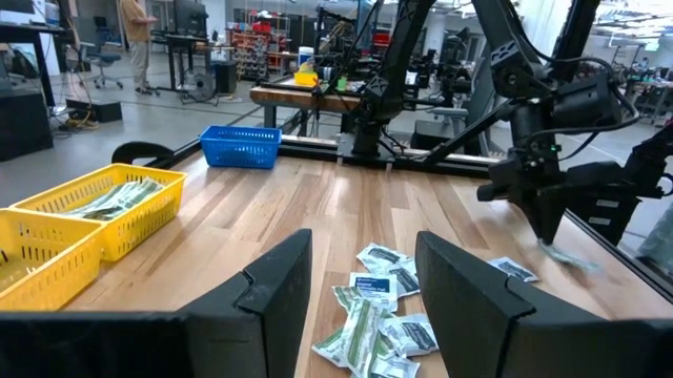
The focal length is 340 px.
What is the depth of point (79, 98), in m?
3.430
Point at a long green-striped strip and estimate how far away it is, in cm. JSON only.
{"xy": [361, 326], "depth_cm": 31.2}
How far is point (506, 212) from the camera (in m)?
0.597
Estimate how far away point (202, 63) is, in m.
4.273
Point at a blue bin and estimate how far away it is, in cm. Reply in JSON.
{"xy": [242, 147], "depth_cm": 65.9}
